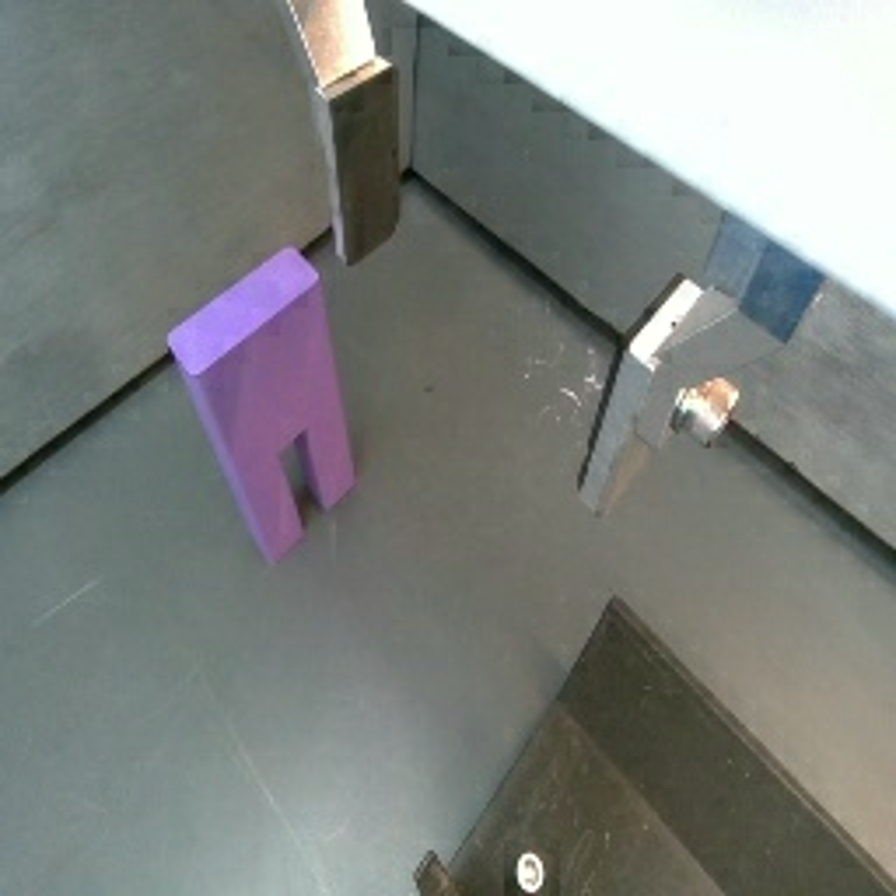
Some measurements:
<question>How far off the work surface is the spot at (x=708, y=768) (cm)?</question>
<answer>about 2.6 cm</answer>
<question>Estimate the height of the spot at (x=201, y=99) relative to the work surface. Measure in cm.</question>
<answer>about 7.1 cm</answer>
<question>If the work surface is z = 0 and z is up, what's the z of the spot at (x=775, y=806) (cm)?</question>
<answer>about 3.2 cm</answer>
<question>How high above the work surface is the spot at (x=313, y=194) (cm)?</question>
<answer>about 2.1 cm</answer>
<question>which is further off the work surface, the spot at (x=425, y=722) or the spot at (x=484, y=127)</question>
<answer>the spot at (x=484, y=127)</answer>
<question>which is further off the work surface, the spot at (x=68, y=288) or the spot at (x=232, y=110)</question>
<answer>the spot at (x=232, y=110)</answer>
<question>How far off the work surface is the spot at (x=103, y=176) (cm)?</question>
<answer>about 6.6 cm</answer>
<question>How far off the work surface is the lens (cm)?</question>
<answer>about 23.3 cm</answer>
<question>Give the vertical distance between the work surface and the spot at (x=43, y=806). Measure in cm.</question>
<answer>about 0.0 cm</answer>
